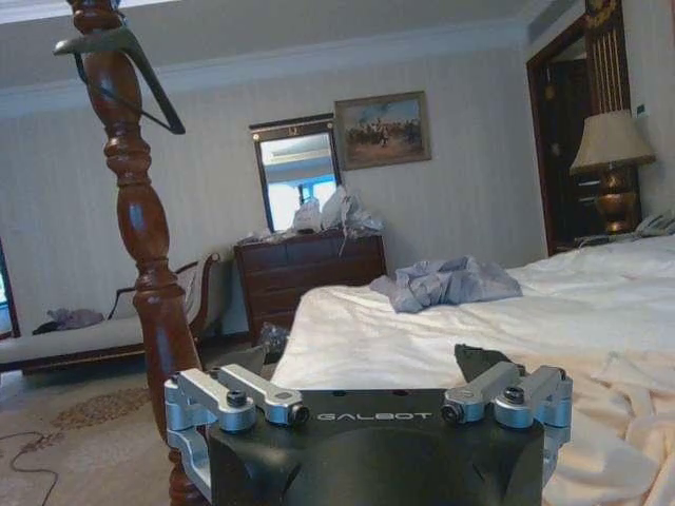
Out of the surface at (147, 446) and the surface at (187, 40), the one further from the camera is the surface at (187, 40).
The surface at (432, 287) lies at roughly 1.25 m from the camera.
Along the camera's viewing axis, the surface at (436, 317) is 1.08 m out.
The 3D distance between the surface at (436, 317) and the surface at (31, 342) comes to 3.25 m.
The distance between the camera and the surface at (308, 93) comes out to 3.71 m.
In camera coordinates, the surface at (150, 33) has a depth of 3.02 m.
The surface at (31, 342) lies at roughly 3.06 m from the camera.
The straight-line distance between the surface at (147, 446) and the surface at (187, 40) is 2.88 m.
